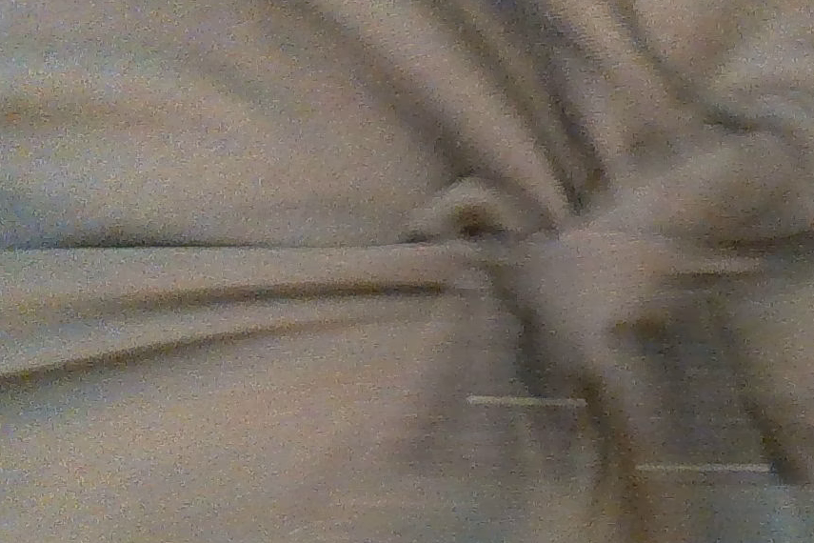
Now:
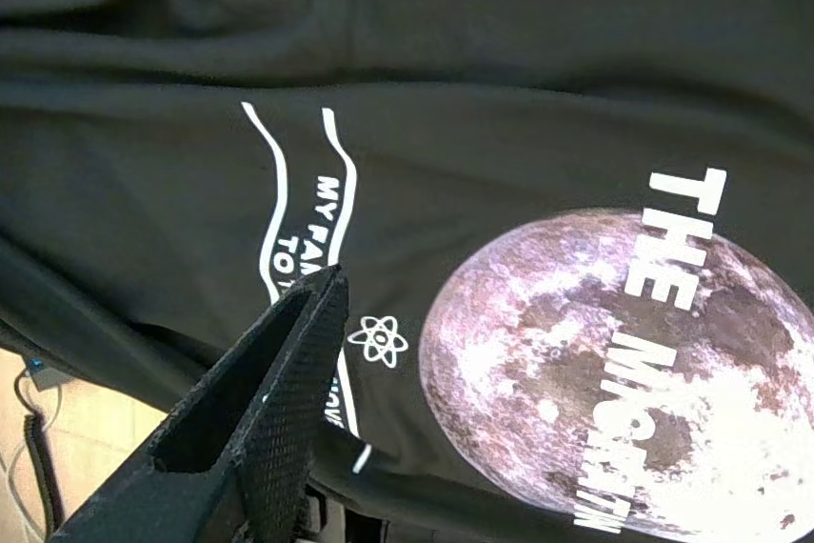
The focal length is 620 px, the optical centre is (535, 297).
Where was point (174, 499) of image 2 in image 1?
on the gripper
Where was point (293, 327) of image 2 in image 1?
on the gripper
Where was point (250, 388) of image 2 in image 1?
on the gripper
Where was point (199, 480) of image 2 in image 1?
on the gripper
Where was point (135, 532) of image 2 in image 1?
on the gripper
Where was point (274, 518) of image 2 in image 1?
on the gripper
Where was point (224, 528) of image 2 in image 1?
on the gripper
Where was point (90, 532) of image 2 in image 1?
on the gripper
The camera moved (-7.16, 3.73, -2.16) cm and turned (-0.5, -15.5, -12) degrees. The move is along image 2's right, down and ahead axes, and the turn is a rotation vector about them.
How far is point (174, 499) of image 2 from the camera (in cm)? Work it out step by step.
Same point in image 1: it moves with the camera, so can't triangulate
Depth by eye ~ 6.5 cm
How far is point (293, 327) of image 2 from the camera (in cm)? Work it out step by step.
Same point in image 1: it moves with the camera, so can't triangulate
Depth by eye ~ 9.2 cm
